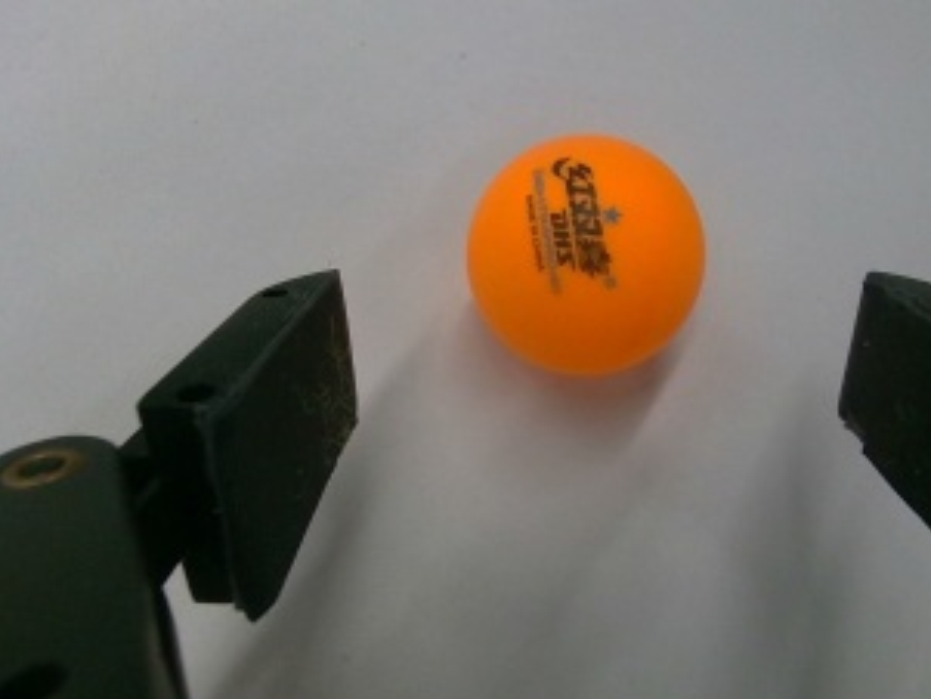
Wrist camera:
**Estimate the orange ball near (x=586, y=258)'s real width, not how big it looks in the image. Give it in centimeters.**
3.7 cm

